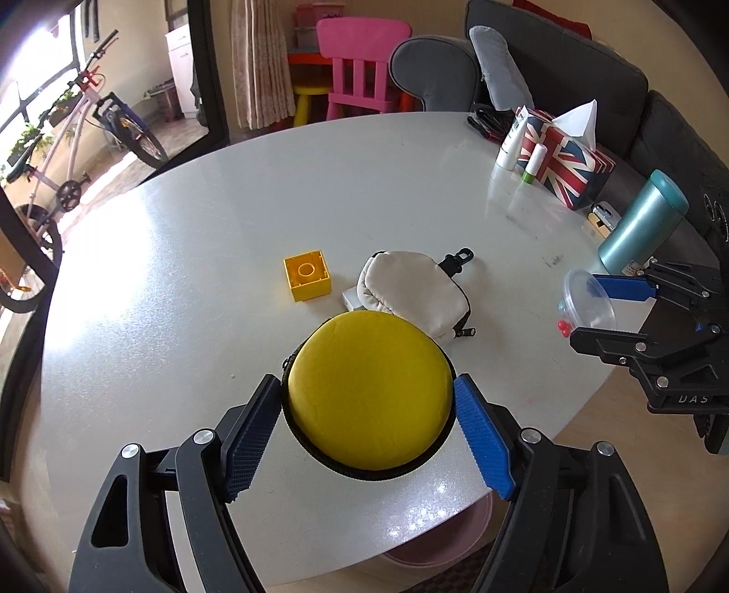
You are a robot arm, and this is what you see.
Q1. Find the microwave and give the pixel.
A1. No microwave in this image.

Q2. Report the point-to-point distance between the spot at pixel (240, 123) and the spot at pixel (577, 203). [millimetres] Leave out the unit.
A2. 1418

Q3. At which pixel can you see a round yellow case, and how far away, in millimetres?
A3. (370, 393), 106 mm

Q4. If you stretched a string from the spot at pixel (472, 460) straight to the white table at (192, 256), how long would it be (millimetres)? Leave out the unit.
A4. 313

